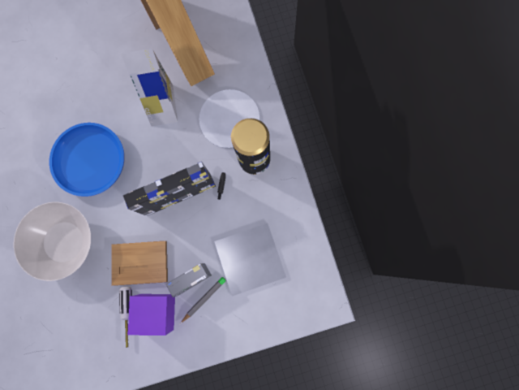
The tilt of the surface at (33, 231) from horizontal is 51 degrees.
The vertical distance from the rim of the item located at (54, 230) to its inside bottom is 0.036 m.
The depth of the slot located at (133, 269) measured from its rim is 0.003 m.
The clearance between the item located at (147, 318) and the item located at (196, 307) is 0.009 m.
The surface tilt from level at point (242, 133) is 0 degrees.
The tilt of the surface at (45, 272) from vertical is 37 degrees.
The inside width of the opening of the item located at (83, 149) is 0.115 m.
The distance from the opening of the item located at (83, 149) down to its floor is 0.014 m.
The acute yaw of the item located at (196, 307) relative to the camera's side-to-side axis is 45 degrees.
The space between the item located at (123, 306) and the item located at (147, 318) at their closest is 0.009 m.
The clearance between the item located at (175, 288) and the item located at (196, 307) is 0.013 m.
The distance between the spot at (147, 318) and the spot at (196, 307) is 0.079 m.
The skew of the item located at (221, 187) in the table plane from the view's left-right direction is 81 degrees.
